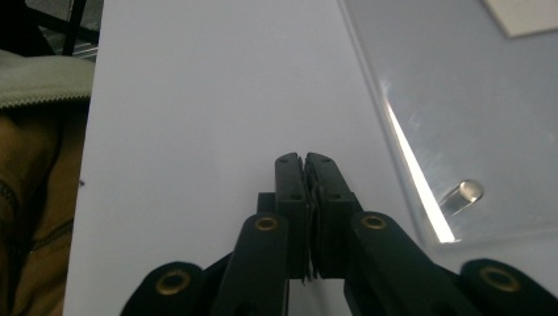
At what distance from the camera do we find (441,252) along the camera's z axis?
0.104 metres

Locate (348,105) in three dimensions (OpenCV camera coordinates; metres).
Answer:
(0.033, -0.024, 0.134)

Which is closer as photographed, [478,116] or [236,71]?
[478,116]

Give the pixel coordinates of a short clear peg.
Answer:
(462, 195)

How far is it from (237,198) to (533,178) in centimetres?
11.8

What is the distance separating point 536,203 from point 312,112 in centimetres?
9.4

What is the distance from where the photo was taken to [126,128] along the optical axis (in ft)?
0.469

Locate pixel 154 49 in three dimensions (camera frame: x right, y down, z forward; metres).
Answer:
(-0.072, -0.063, 0.165)

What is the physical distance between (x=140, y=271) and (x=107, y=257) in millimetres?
16

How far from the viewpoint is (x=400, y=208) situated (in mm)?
112

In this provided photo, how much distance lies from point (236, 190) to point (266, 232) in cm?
5.8

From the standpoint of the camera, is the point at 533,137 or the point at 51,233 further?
the point at 51,233

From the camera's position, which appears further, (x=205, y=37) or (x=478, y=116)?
(x=205, y=37)

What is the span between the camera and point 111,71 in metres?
0.162

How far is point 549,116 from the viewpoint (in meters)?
0.122

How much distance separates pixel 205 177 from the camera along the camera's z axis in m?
0.126

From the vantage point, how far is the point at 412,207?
4.40 inches

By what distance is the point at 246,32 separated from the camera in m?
0.163
